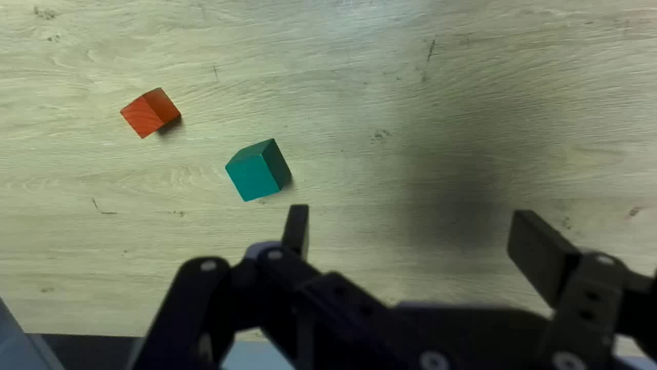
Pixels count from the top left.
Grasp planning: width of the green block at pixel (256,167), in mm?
About 65 mm, judging by the image.
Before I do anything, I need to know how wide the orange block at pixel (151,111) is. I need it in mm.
I'd estimate 52 mm.
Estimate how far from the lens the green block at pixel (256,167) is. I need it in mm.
Somewhere near 419 mm.
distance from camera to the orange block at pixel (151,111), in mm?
Somewhere near 419 mm.
